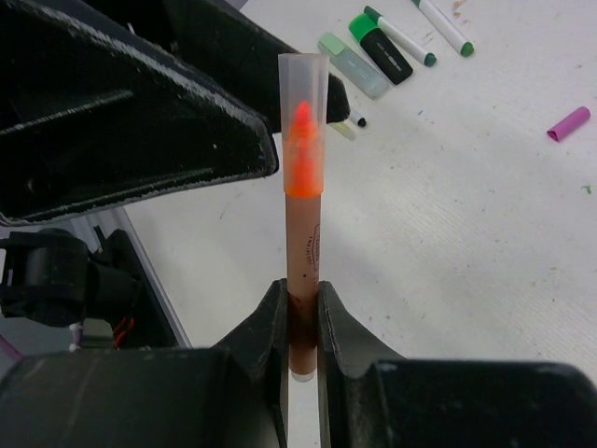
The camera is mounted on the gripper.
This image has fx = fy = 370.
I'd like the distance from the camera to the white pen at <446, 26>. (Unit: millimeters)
374mm or so.
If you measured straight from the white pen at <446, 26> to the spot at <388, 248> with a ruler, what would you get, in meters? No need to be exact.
The distance is about 0.24m.
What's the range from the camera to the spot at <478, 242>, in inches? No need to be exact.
12in from the camera.
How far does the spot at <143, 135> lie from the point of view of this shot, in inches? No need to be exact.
It's roughly 3in from the lens.
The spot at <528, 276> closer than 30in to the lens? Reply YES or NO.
YES
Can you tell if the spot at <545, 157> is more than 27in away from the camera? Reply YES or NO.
NO
